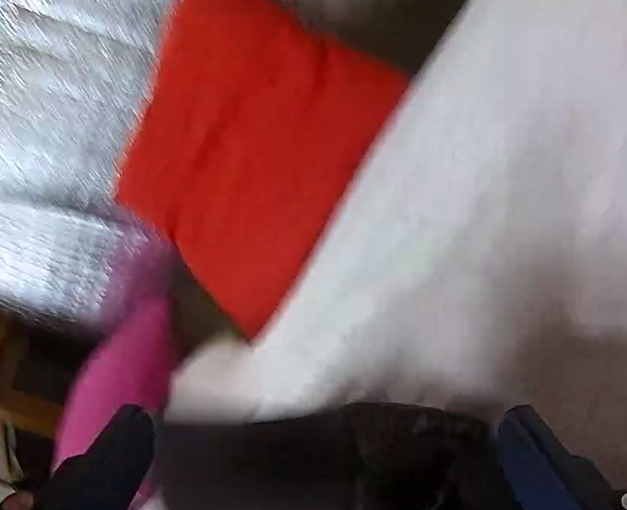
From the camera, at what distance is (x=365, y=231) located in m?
0.39

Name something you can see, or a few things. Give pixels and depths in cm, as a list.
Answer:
- bright red folded cloth (255,140): 53.4 cm

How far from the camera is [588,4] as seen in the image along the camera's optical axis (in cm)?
21.0

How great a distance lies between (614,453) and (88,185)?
2.664 feet

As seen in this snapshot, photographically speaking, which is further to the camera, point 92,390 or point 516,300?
point 92,390

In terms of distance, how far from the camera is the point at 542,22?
25.2 cm

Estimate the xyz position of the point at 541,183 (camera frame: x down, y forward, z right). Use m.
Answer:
(-0.038, 0.215, 0.118)

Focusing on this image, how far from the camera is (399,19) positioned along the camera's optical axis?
1.991 ft

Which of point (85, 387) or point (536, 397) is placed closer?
point (536, 397)

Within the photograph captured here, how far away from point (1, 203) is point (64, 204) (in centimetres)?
14.2

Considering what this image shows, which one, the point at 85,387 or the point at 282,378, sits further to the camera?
the point at 85,387

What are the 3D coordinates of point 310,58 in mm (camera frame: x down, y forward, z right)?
(-224, 485, -4)

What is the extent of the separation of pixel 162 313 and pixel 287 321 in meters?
0.33

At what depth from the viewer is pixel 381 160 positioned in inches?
16.41

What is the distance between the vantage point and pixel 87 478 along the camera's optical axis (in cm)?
7.3

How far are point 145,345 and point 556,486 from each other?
657mm

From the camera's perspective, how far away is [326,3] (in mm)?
590

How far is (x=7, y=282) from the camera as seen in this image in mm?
814
